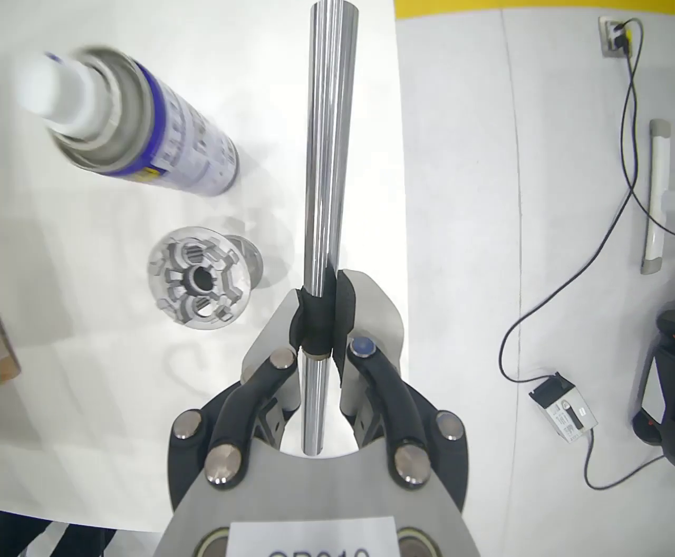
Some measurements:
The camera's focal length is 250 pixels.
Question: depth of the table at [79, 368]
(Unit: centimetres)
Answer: 22.3

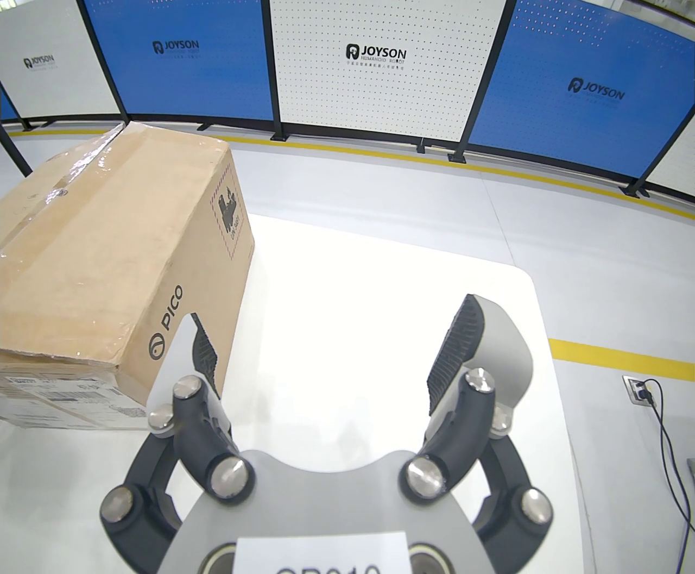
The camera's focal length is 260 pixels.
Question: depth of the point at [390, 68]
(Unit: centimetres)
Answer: 171.4

